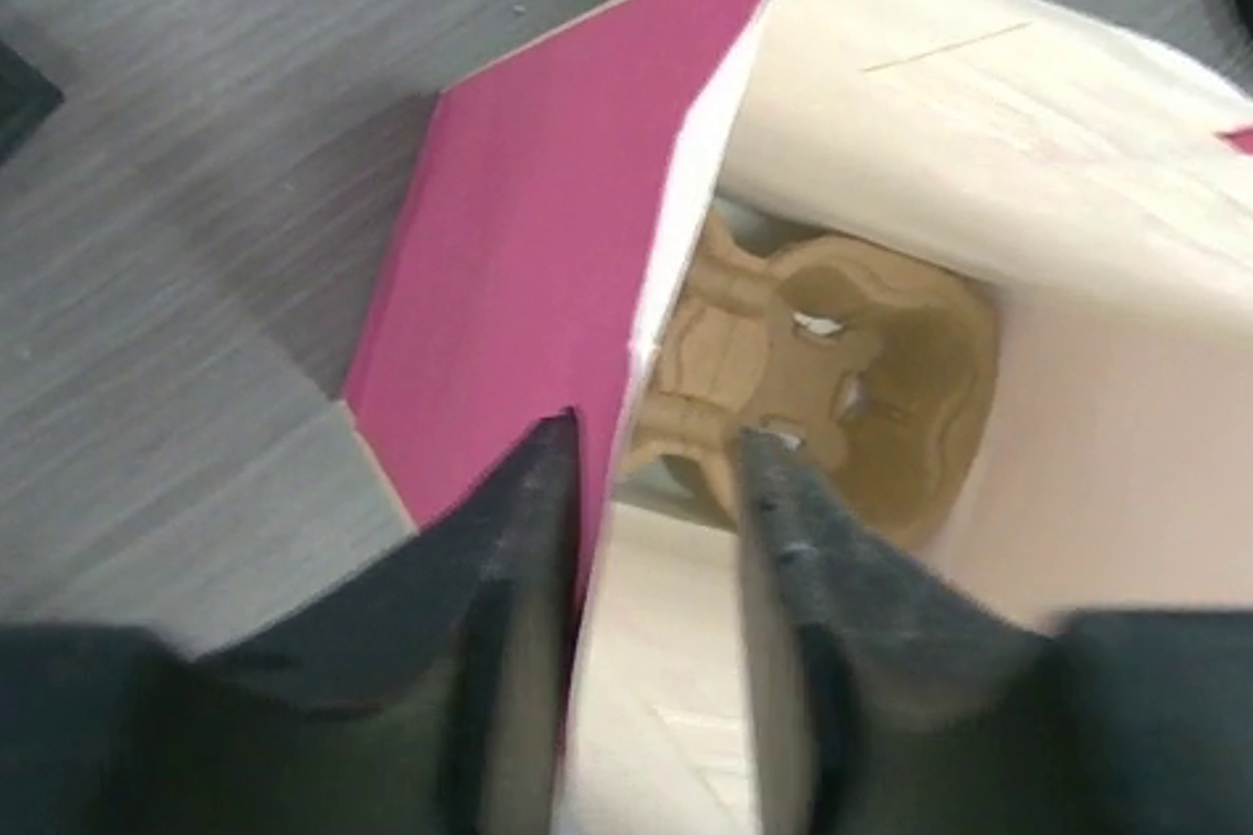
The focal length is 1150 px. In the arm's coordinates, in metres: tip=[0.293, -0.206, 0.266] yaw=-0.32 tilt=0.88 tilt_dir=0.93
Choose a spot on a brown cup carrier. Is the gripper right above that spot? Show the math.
Brown cup carrier: pixel (834, 339)
Where the gripper would land: (403, 319)
Offset right in the picture ≈ 0.149 m
Offset up in the picture ≈ -0.010 m
Picture right, in the arm's axes = (cos(yaw), sin(yaw)) = (cos(-0.32), sin(-0.32)) = (0.949, -0.315)
Picture up, in the arm's axes = (-sin(yaw), cos(yaw)) = (0.315, 0.949)
Move = offset right × picture right + offset up × picture up = 0.149 × (0.949, -0.315) + (-0.010) × (0.315, 0.949) = (0.138, -0.056) m
Goal = tip + move = (0.293, -0.206) + (0.138, -0.056) = (0.431, -0.262) m
Distance to move = √(0.138² + (-0.056)²) = 0.149 m
Lined up (within 0.02 m)? 0.149 ≥ 0.02, so no
